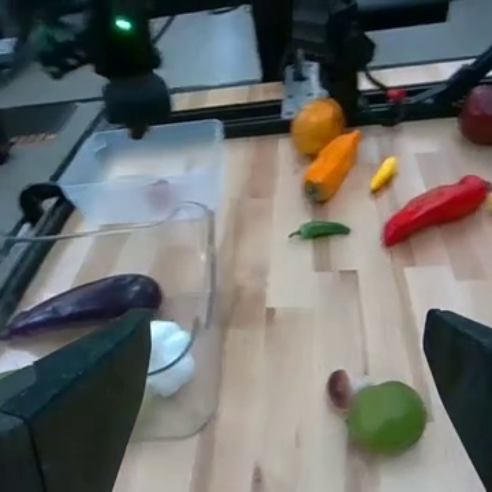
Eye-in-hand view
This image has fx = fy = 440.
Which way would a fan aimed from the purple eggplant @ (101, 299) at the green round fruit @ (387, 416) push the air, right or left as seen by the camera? right
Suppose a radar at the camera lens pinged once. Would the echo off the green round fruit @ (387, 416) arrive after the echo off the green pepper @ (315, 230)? no
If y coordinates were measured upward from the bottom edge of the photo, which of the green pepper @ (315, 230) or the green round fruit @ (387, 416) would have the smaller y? the green round fruit
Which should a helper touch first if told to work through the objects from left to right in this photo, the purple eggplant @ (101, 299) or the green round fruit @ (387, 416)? the purple eggplant
